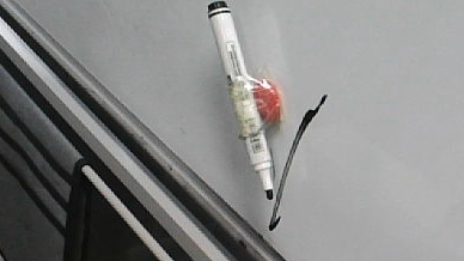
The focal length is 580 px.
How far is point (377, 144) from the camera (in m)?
0.34
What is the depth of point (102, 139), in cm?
57.9
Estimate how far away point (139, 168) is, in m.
0.55
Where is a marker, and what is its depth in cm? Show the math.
Position in the image: (219, 11)
Edges: (216, 1), (271, 199)
Size in the image = √((271 − 216)² + (199 − 1)²) = 205 px
True size ≈ 13.5 cm
Depth = focal length × true size ÷ size in the image = 580 × 13.5 ÷ 205 = 38.2 cm
